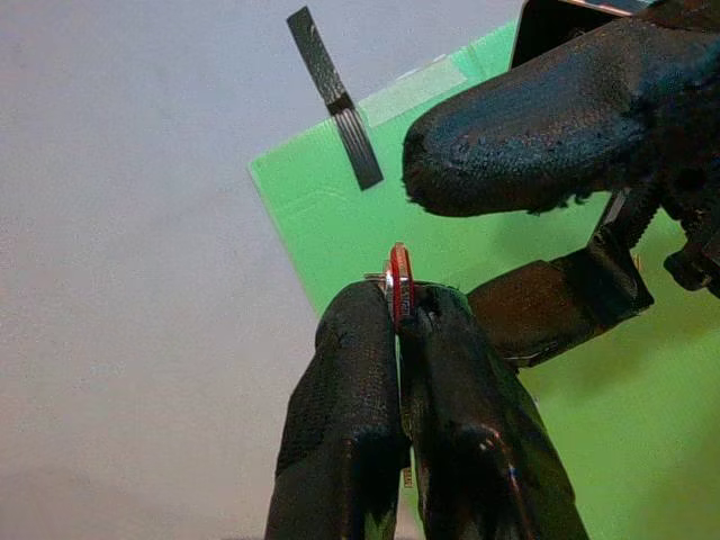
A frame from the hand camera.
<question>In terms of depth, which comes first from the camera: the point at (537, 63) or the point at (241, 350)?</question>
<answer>Looking at the point at (537, 63) and the point at (241, 350), the camera sits closer to the point at (537, 63).</answer>
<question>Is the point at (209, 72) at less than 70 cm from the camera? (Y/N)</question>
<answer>Y</answer>
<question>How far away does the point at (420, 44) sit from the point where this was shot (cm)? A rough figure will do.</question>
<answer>The range from the camera to the point at (420, 44) is 31 cm.</answer>
